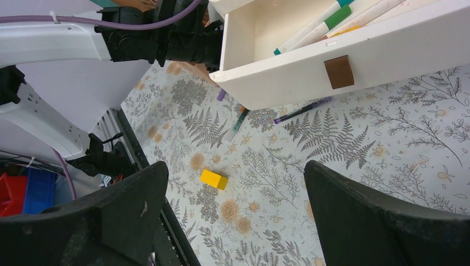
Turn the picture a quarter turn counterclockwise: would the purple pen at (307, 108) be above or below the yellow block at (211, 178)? above
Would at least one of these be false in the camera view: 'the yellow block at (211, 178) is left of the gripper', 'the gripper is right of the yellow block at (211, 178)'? no
